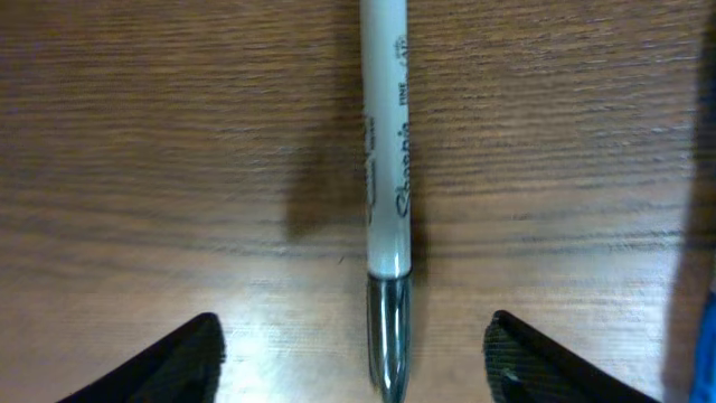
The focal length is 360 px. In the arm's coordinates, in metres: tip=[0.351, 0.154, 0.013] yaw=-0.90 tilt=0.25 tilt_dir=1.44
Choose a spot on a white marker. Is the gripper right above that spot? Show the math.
White marker: at (385, 168)
Going straight down, the gripper lands at: (363, 302)
Error right in the picture ≈ 0.006 m
Error up in the picture ≈ 0.041 m
Picture right, in the arm's axes = (cos(yaw), sin(yaw)) = (cos(-0.90), sin(-0.90)) = (0.622, -0.783)
Picture up, in the arm's axes = (-sin(yaw), cos(yaw)) = (0.783, 0.622)
Move = error right × picture right + error up × picture up = 0.006 × (0.622, -0.783) + 0.041 × (0.783, 0.622) = (0.036, 0.021) m
Goal = tip + move = (0.351, 0.154) + (0.036, 0.021) = (0.387, 0.175) m
Distance to move = √(0.036² + 0.021²) = 0.042 m
Lined up (within 0.02 m)? 0.042 ≥ 0.02, so no
